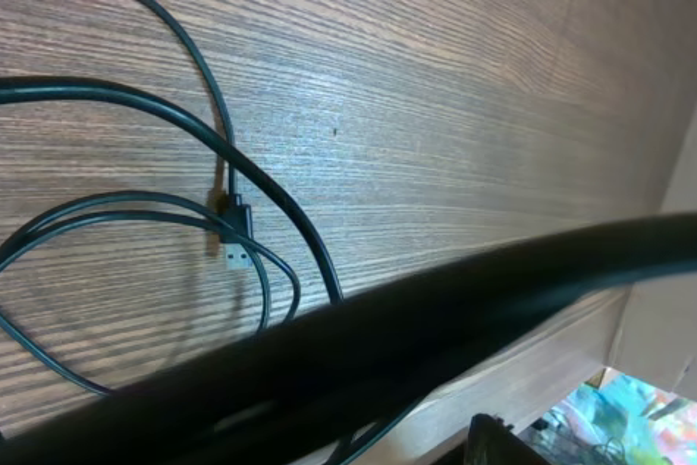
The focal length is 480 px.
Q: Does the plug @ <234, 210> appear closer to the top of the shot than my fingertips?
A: Yes.
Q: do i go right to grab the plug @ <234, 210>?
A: No.
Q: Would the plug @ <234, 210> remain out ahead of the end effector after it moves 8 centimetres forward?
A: Yes.
